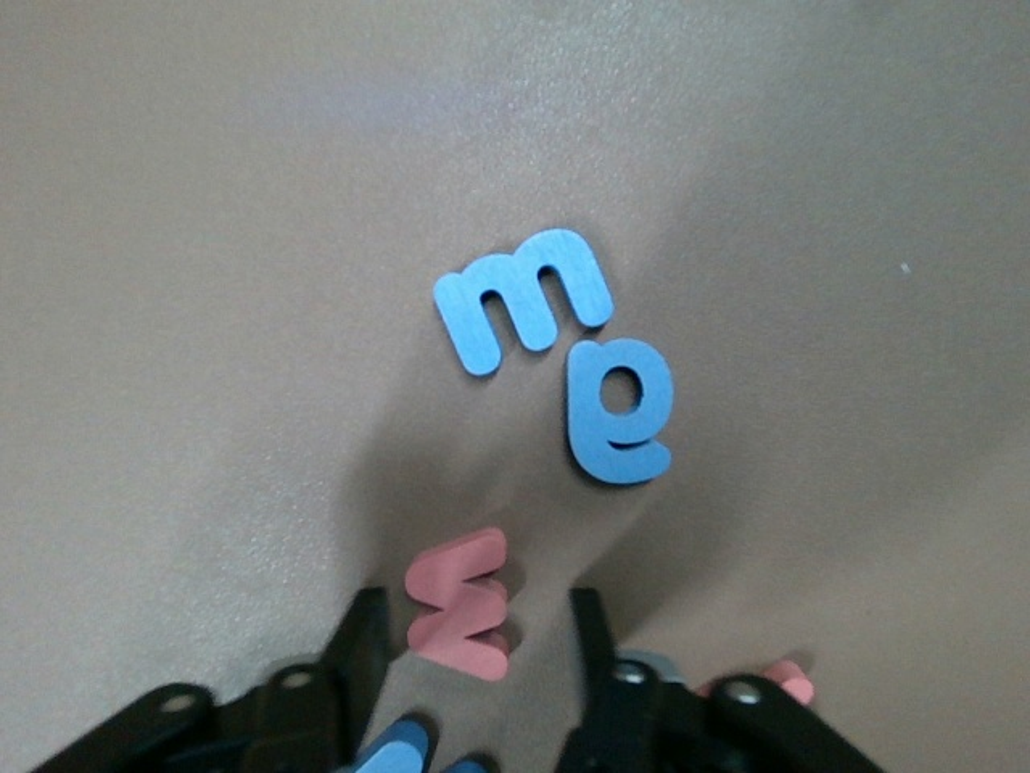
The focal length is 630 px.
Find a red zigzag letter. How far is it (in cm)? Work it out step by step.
Pixel: (462, 606)
Opposite edges: (454, 539), (458, 670)
Span in pixels = √((458 - 454)² + (670 - 539)²) = 131 px
Physical span ≈ 3.4 cm
Distance = focal length · physical span / span in pixels = 630 · 3.4 / 131 = 16.4 cm
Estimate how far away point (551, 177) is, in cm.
14.5
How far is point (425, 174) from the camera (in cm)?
14.6
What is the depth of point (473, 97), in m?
0.144
